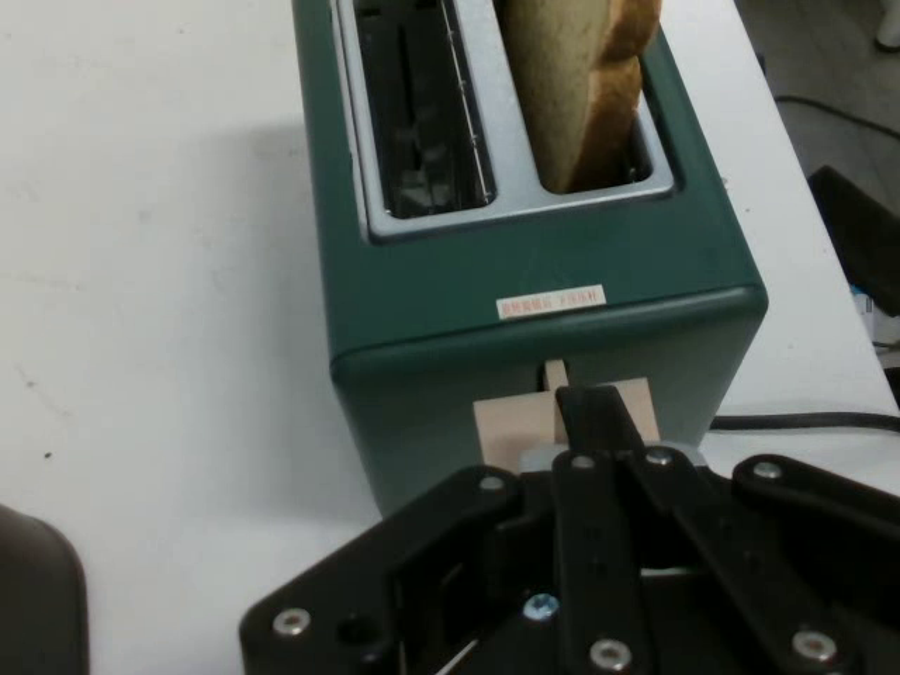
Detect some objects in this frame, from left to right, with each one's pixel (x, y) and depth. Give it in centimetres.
green toaster: [452, 276]; 24.5 cm
bread slice: [574, 65]; 27.6 cm

